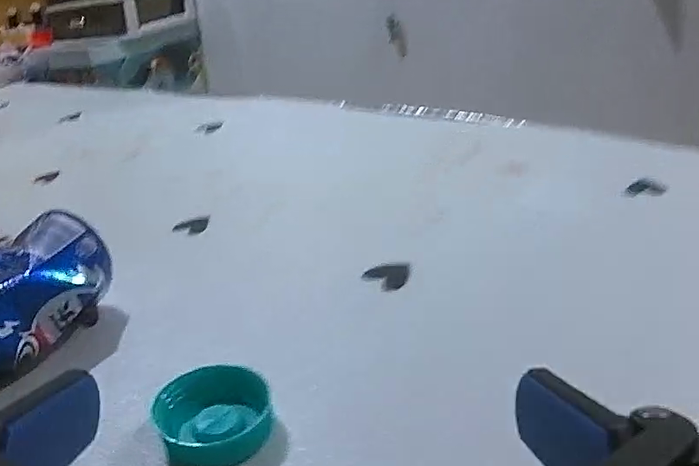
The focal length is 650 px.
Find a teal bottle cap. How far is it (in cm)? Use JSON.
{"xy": [214, 417], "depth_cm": 26.4}
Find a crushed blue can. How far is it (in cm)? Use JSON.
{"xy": [7, 304], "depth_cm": 29.9}
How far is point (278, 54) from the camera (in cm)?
140.3
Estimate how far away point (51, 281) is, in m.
0.317
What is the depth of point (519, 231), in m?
0.378
